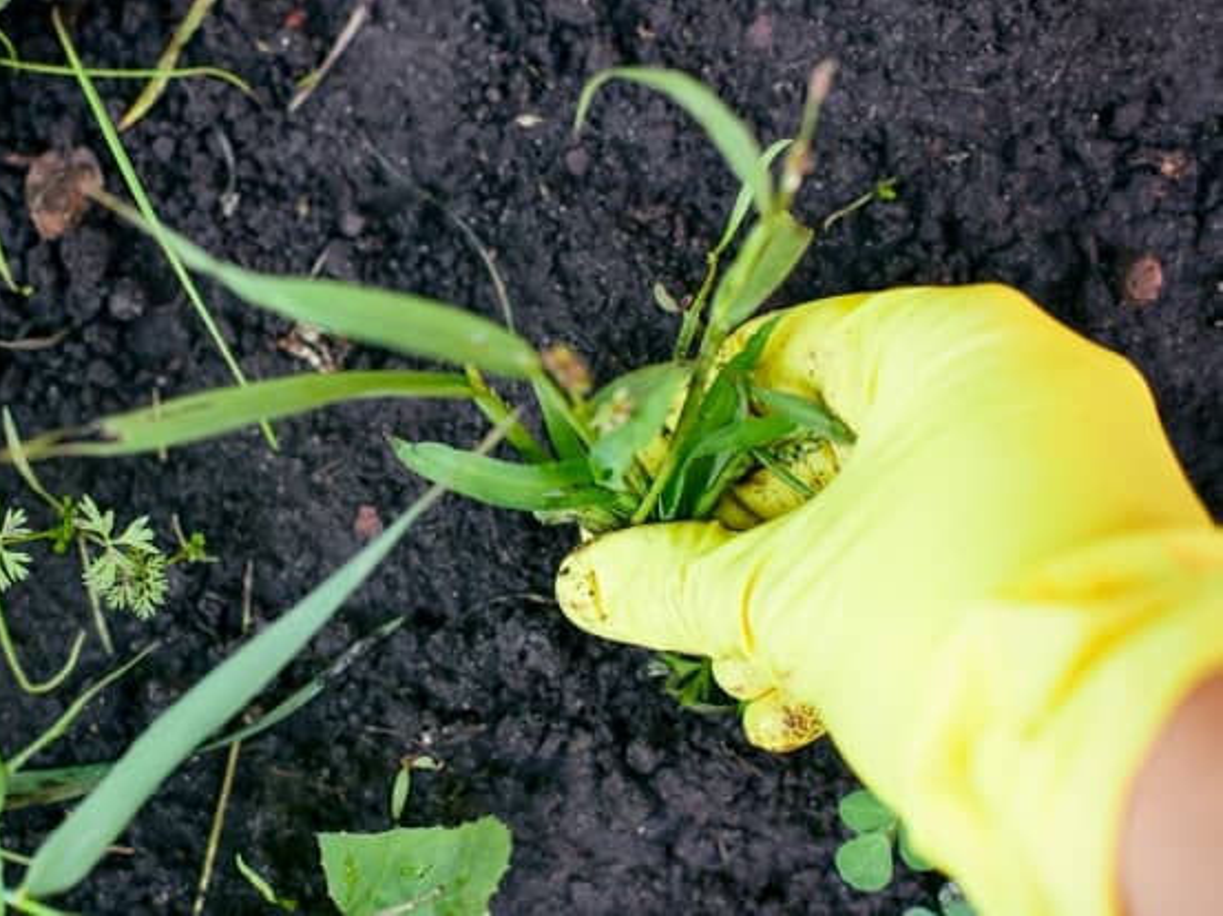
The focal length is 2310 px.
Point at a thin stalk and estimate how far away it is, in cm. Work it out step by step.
Position in the image: (149, 209)
Edges: (51, 14), (273, 448)
Span in pixels = sqrt((273 - 51)^2 + (448 - 14)^2) = 487 px
Actual span: about 12.7 cm
Depth = focal length * actual span / span in pixels = 2310 * 12.7 / 487 = 60.2 cm
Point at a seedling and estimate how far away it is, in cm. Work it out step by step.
Position in the image: (587, 432)
Edges: (9, 452), (819, 406)
Span in pixels = sqrt((819 - 9)^2 + (452 - 406)^2) = 811 px
Actual span: about 19.8 cm
Depth = focal length * actual span / span in pixels = 2310 * 19.8 / 811 = 56.4 cm
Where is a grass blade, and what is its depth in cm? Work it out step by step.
Position in the image: (361, 313)
Edges: (100, 202), (538, 366)
Span in pixels = sqrt((538 - 100)^2 + (366 - 202)^2) = 468 px
Actual span: about 9.4 cm
Depth = focal length * actual span / span in pixels = 2310 * 9.4 / 468 = 46.4 cm
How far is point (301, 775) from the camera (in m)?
0.68
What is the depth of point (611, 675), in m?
0.68
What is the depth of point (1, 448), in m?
0.68
